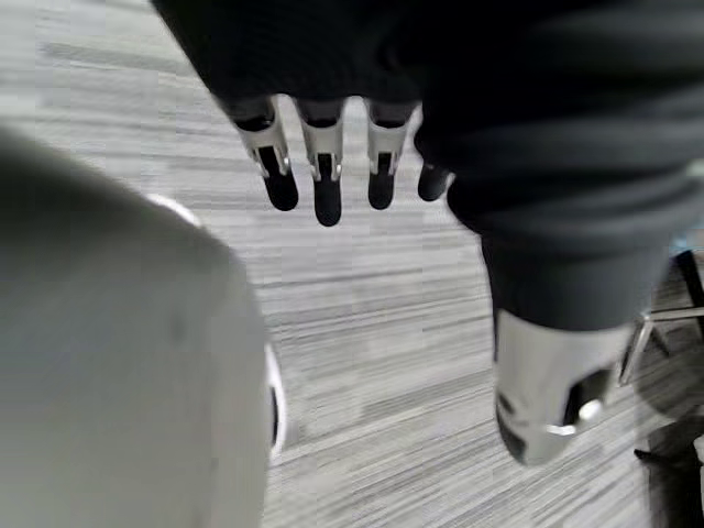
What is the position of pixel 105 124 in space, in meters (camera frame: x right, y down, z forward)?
(-0.421, -0.242, 0.541)

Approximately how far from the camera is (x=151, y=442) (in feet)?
0.393

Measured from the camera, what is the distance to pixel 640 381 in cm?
106.4

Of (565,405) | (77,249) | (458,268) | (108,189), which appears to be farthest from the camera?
(458,268)

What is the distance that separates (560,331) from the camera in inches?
2.38

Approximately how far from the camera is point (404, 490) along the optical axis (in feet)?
2.084

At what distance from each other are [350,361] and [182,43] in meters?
0.608

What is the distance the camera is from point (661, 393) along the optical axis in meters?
1.099

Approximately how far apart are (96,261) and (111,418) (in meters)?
0.068

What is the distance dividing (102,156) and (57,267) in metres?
0.540

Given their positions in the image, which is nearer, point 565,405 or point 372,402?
point 565,405

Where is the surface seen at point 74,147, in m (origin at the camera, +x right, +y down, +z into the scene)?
(-0.449, -0.195, 0.514)

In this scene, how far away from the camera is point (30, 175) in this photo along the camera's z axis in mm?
135

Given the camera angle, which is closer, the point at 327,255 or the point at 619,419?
the point at 327,255

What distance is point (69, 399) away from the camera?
0.098m

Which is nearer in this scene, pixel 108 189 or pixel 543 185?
pixel 543 185

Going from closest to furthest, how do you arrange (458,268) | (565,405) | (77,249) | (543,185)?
(543,185), (565,405), (77,249), (458,268)

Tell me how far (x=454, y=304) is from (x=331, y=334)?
321 millimetres

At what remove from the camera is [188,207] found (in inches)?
22.39

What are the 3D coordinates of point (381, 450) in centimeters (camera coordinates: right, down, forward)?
(3.5, 33.6, 63.1)

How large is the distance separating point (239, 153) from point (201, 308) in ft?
1.722

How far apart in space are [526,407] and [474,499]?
796 millimetres

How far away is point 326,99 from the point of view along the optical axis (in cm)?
8.3
